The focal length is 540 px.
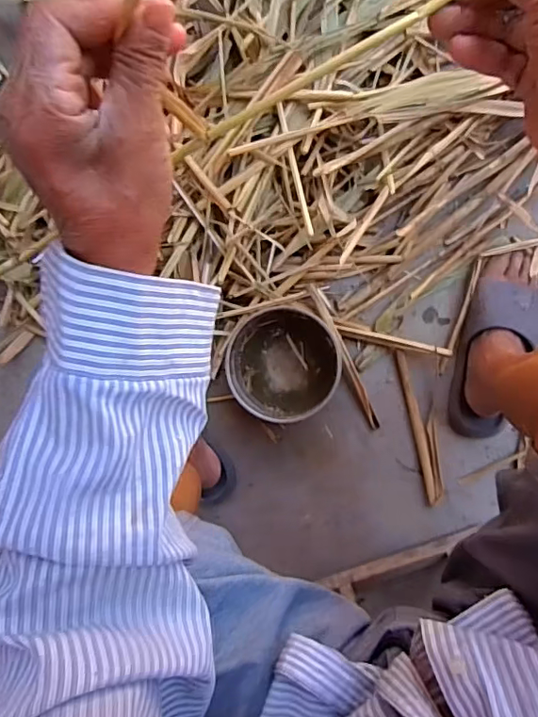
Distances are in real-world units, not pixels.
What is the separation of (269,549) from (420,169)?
1.961ft

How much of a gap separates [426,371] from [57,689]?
643 millimetres

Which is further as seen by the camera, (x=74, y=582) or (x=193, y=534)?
(x=193, y=534)

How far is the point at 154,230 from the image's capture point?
0.870ft

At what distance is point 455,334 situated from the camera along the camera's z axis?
776 mm

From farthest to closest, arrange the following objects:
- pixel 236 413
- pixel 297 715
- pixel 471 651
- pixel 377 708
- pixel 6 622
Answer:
pixel 236 413, pixel 297 715, pixel 377 708, pixel 471 651, pixel 6 622

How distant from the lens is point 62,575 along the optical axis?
0.284 metres

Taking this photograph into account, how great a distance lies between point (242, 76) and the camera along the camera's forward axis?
69.8cm

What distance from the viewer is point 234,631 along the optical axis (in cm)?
41.4

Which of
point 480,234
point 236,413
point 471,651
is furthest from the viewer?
point 236,413

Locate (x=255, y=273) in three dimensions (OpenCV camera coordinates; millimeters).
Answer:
(-19, -123, 777)

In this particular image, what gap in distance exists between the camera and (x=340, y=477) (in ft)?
2.689

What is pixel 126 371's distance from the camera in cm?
28.6

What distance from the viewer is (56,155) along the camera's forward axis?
0.755 feet

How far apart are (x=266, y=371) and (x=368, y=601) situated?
390mm

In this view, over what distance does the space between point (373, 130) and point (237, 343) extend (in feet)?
1.156

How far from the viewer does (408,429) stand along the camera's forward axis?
0.799 metres

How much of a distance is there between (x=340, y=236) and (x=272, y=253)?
11.0 centimetres

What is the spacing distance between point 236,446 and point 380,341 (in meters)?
0.274

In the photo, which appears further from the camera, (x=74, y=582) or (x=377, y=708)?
(x=377, y=708)

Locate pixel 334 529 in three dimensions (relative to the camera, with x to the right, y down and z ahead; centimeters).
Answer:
(10.2, 26.4, 82.0)

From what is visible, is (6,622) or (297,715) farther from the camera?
(297,715)

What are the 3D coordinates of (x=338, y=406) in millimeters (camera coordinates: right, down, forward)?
(107, 73, 814)
